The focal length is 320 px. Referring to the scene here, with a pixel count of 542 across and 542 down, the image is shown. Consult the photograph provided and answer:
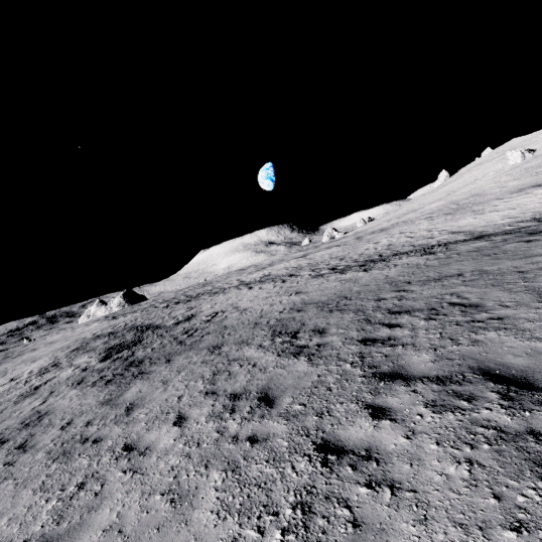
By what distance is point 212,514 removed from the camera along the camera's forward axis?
13.2 feet

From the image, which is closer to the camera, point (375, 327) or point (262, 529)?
point (262, 529)

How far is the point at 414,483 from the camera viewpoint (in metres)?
3.67

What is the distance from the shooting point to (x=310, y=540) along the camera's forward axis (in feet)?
10.9

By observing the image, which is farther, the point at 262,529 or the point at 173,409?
the point at 173,409

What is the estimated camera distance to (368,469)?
13.3ft

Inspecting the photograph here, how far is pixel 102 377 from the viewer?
13045 mm

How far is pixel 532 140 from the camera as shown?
58702mm

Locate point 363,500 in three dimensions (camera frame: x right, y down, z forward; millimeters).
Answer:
(981, 2467, 3634)

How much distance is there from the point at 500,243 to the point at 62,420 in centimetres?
1916

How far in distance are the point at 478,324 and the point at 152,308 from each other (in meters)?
46.5

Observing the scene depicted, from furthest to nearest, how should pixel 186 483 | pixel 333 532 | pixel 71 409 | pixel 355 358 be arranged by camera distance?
pixel 71 409
pixel 355 358
pixel 186 483
pixel 333 532

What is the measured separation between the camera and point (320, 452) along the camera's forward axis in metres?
4.59

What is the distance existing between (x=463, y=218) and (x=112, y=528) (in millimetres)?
34151

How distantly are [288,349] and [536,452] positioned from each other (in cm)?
634

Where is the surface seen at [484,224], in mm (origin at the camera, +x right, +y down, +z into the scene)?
(15671, -3477, 24563)

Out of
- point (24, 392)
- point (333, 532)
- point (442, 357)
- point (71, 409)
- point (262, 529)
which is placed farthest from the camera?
point (24, 392)

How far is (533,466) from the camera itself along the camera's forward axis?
3.47m

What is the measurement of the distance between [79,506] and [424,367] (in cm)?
615

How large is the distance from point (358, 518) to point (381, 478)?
59 cm

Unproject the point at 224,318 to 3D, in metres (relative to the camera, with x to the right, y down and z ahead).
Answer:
(-2.73, 2.74, 18.46)

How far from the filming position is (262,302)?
2019 centimetres

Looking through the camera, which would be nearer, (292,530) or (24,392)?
(292,530)
